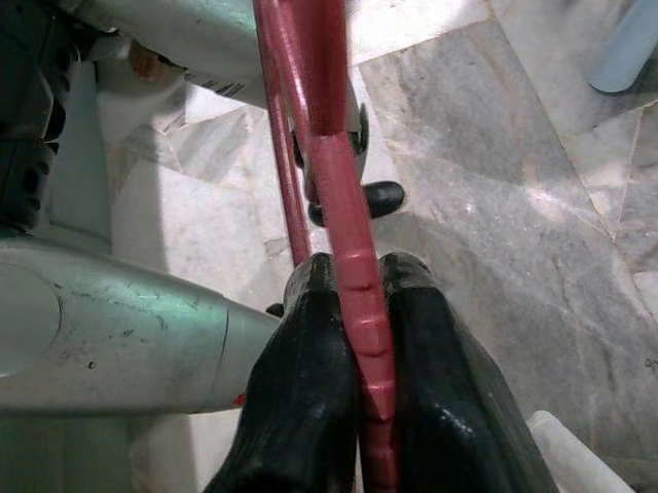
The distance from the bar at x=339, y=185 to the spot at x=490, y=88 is 33.9 in.
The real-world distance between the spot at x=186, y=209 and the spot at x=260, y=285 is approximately 9.9 in.
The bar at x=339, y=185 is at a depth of 2.6 in.
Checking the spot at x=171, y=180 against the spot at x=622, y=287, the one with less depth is the spot at x=622, y=287.
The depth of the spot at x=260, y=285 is 32.2 in.
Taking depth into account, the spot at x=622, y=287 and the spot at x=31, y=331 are 31.3 in apart.
